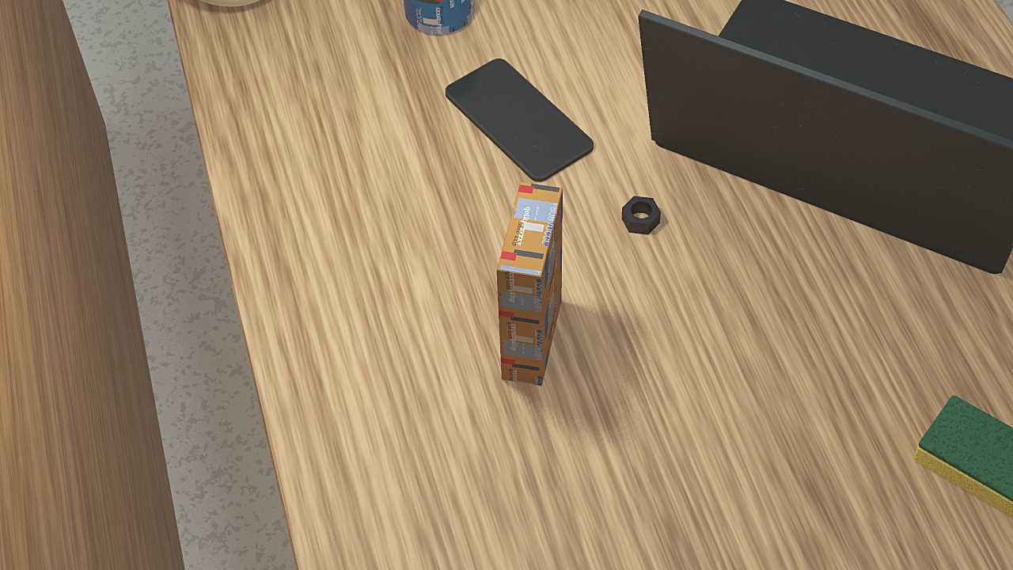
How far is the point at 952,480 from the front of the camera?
1286mm

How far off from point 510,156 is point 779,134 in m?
0.276

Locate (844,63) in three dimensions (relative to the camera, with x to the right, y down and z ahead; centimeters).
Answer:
(34.7, -22.7, 156.7)

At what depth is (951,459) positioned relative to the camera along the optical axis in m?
1.271

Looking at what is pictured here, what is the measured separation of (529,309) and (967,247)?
42.7cm

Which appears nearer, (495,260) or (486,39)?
(495,260)

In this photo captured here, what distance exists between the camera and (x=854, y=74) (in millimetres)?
1557

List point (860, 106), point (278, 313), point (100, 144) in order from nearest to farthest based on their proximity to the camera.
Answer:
point (860, 106) < point (278, 313) < point (100, 144)

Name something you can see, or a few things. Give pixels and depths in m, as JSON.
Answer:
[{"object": "laptop", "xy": [841, 123], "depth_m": 1.310}, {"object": "nut", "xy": [641, 207], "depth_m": 1.466}]

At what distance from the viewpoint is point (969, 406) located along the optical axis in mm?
1301

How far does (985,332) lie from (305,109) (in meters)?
0.700

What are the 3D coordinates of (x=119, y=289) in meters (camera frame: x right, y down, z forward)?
(-0.506, 0.006, 1.998)

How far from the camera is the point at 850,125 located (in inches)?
51.45

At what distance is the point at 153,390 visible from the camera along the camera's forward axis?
83.53 inches

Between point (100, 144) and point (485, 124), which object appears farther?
point (100, 144)

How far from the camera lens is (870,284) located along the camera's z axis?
4.644 ft

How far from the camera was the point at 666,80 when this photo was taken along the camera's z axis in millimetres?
1394

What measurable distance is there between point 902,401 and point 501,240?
1.306 ft
